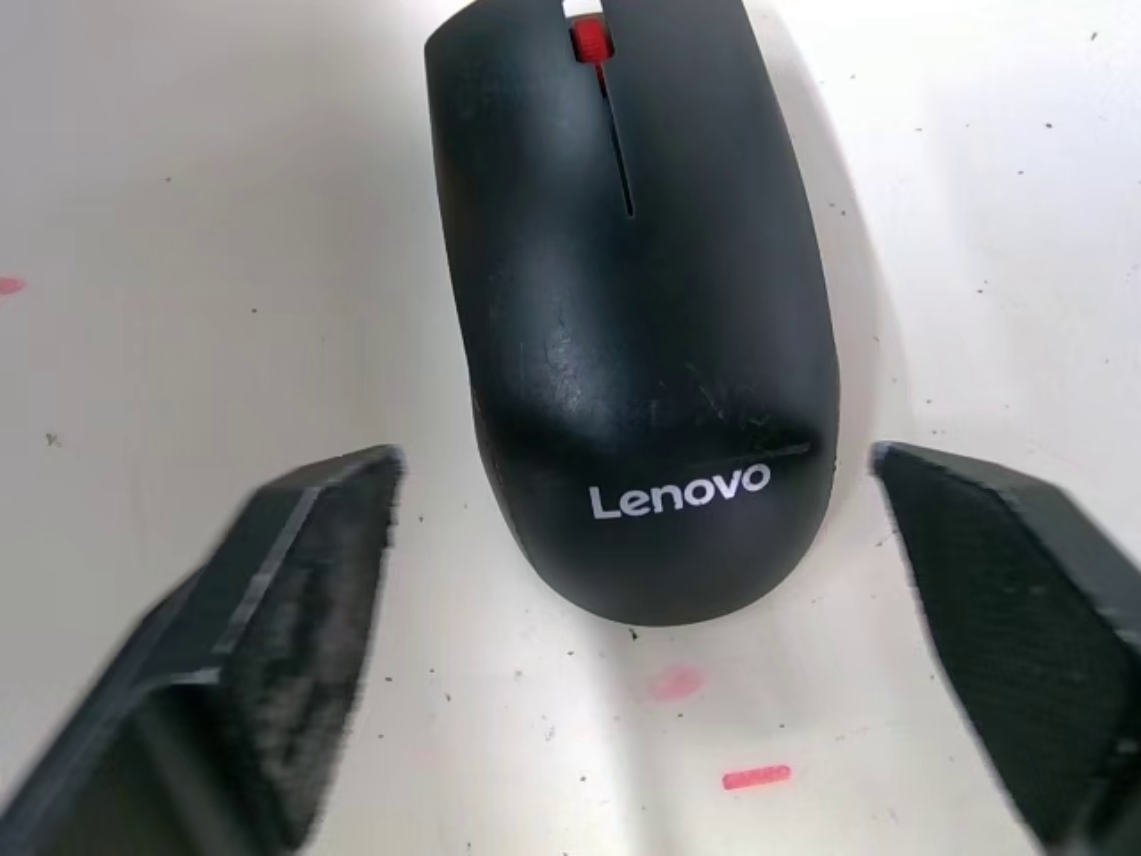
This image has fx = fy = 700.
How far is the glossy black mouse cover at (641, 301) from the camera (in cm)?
11.0
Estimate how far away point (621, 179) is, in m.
0.108
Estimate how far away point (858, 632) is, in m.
0.117
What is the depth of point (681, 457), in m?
0.098
